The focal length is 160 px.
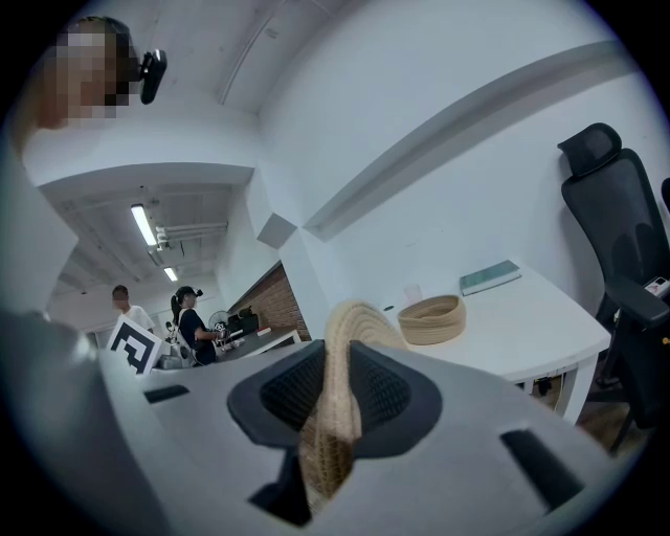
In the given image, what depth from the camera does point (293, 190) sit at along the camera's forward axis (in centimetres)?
110.3

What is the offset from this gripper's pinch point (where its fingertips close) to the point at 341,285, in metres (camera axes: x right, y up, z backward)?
(0.057, -0.116, -1.052)

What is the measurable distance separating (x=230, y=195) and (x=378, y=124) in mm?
2736

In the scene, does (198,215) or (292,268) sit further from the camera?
(198,215)

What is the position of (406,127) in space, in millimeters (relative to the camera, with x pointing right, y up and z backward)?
(311, 588, -526)

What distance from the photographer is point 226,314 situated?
173.68 inches

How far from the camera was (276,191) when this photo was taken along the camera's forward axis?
1090 millimetres

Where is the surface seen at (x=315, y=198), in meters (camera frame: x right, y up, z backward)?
(-0.125, 0.413, -0.974)

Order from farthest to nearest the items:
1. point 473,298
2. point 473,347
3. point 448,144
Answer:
point 448,144 → point 473,298 → point 473,347

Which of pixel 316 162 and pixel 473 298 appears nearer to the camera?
pixel 473 298

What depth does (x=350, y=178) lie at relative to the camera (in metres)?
0.777

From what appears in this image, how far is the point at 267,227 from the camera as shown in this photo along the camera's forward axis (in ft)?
3.760

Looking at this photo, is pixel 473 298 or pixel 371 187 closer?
pixel 473 298

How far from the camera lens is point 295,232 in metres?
1.130

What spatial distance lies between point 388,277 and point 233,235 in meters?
2.710

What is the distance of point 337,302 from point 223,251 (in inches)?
140.79

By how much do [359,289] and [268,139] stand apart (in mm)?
1603

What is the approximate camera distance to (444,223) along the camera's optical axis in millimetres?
659

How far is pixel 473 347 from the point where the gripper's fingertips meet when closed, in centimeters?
38.9

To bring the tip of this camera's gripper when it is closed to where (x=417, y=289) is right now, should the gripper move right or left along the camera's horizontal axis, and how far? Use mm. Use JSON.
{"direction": "right", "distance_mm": 391}

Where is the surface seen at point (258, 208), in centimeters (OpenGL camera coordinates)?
(-62.1, 43.2, -116.7)

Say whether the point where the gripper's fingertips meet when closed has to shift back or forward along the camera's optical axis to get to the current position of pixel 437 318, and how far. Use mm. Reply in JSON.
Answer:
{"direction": "forward", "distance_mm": 246}

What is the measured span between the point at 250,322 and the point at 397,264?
2.570 metres

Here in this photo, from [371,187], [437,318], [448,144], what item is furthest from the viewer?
[371,187]

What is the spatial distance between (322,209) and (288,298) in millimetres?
1235

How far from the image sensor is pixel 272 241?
1.285m

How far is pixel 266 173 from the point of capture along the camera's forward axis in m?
1.088
